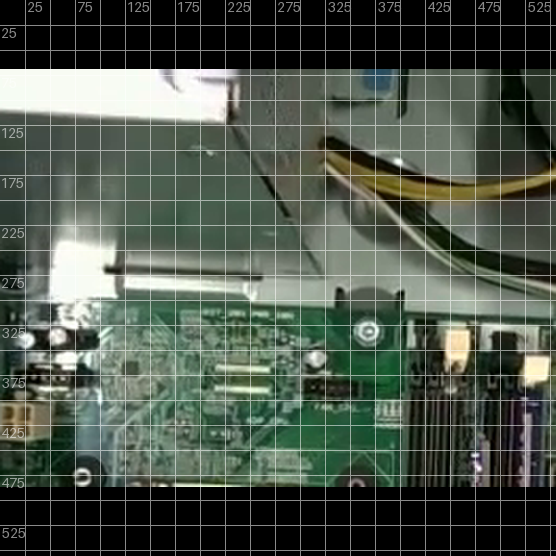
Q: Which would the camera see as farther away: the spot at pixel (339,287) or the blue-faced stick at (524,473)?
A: The spot at pixel (339,287)
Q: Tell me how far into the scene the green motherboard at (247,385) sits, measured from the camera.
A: 23.8 centimetres
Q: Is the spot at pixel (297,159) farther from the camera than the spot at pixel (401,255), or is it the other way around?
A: The spot at pixel (401,255)
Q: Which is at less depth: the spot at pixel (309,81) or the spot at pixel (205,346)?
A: The spot at pixel (309,81)
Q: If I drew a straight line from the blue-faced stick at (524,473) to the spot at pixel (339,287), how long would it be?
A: 7.6 centimetres
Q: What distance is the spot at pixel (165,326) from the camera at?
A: 24.3 centimetres
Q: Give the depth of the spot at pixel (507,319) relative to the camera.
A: 23.1 centimetres
